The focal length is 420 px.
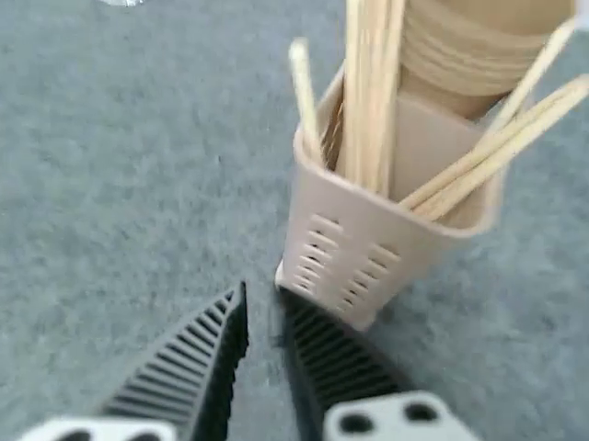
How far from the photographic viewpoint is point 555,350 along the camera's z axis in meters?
0.240

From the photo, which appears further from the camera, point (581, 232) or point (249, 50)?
point (249, 50)

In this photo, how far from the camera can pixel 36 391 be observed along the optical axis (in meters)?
0.261

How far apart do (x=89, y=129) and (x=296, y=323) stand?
0.330 meters

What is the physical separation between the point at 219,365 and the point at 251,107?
0.291m

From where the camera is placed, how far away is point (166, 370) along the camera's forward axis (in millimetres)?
88

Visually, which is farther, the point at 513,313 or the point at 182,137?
the point at 182,137

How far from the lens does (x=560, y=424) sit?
22.2cm

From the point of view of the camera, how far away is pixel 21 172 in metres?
0.351

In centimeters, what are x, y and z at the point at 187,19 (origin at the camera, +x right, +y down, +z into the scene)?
(-9.6, -19.3, 41.5)

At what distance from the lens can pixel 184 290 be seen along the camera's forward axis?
285mm

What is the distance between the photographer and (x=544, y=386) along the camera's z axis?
0.232 m

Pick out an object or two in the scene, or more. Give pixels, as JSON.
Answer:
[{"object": "chopsticks", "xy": [368, 92]}, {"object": "cups", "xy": [479, 47]}, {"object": "basket", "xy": [368, 258]}]

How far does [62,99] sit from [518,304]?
0.403m

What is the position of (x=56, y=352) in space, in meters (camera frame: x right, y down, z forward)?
(-0.148, 0.089, 0.273)

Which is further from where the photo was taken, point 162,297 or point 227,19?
point 227,19

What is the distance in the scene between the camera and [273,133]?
1.112ft
